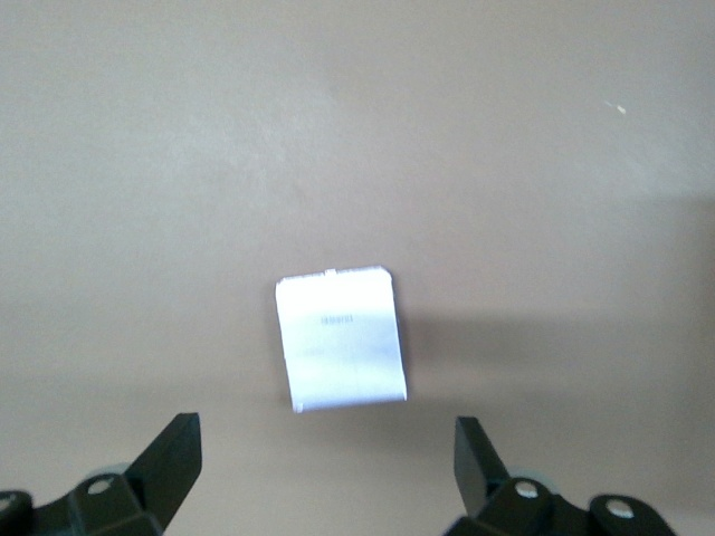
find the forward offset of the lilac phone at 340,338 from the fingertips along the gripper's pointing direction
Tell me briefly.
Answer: 111 mm in the pointing direction.
